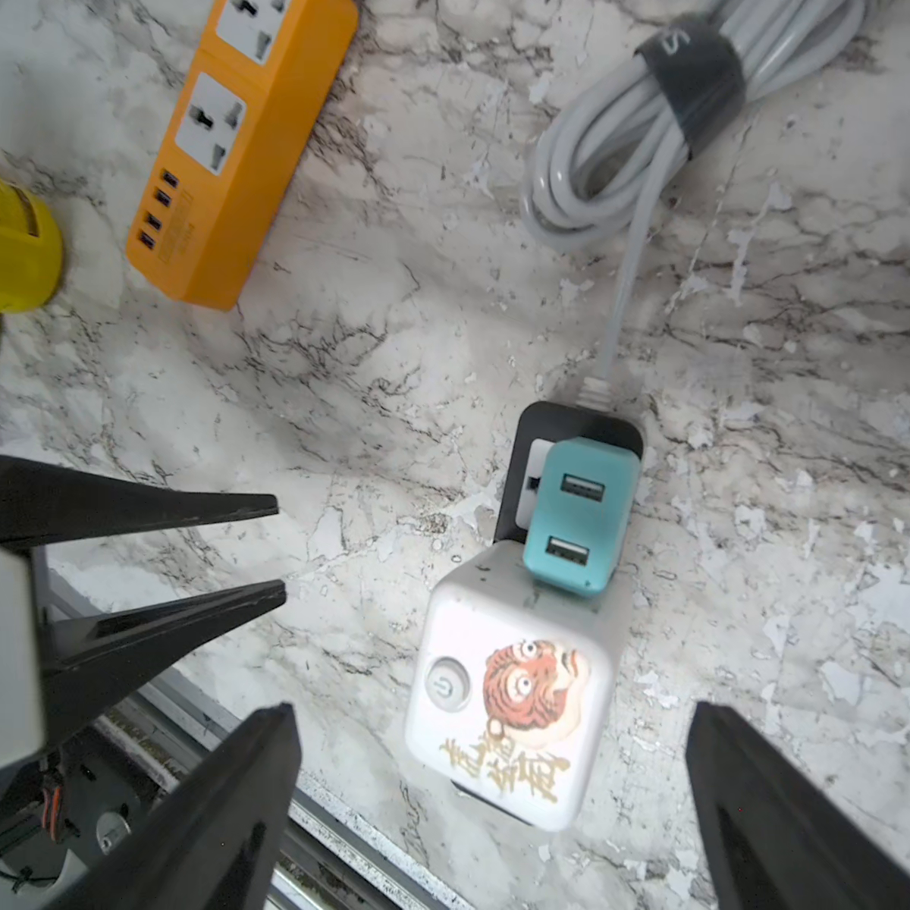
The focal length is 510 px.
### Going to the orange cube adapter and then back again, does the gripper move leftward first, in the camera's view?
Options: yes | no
yes

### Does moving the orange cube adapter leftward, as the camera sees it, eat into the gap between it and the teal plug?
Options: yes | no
no

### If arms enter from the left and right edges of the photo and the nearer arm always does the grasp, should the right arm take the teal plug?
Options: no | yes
yes

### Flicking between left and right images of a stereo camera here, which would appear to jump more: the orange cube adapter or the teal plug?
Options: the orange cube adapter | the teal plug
the teal plug

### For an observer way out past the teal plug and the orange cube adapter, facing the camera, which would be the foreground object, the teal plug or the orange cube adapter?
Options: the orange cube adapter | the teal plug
the orange cube adapter

